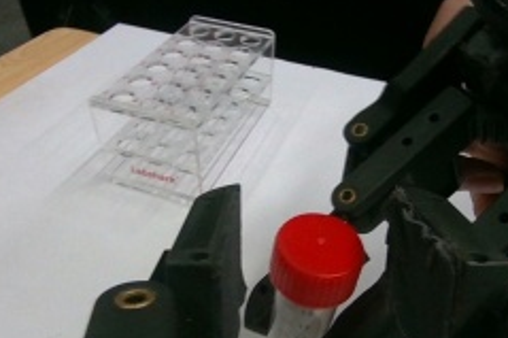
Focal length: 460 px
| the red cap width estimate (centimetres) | 2 |
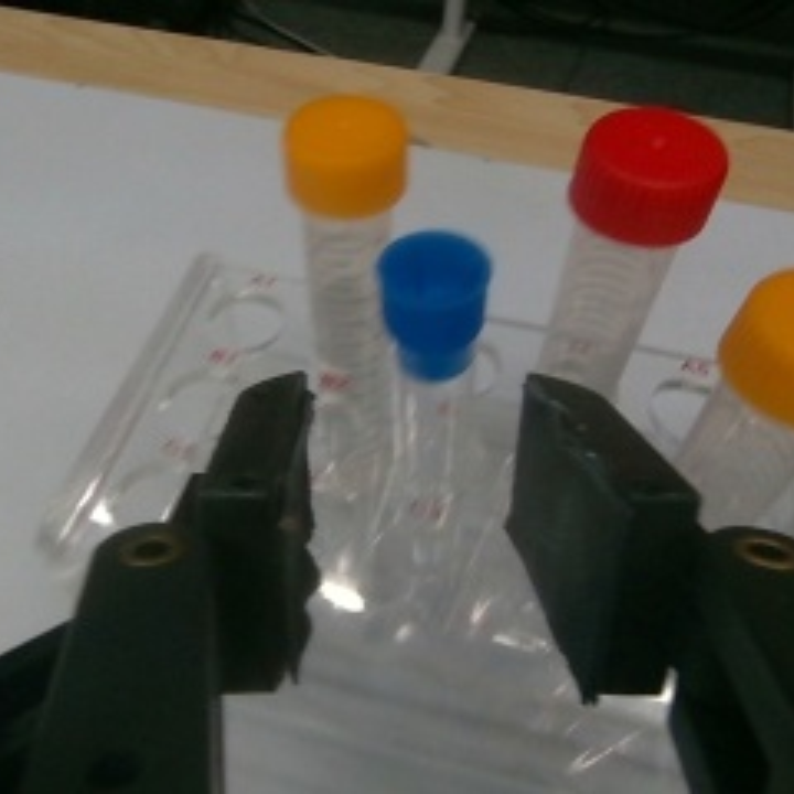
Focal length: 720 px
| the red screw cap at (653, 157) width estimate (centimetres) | 2 |
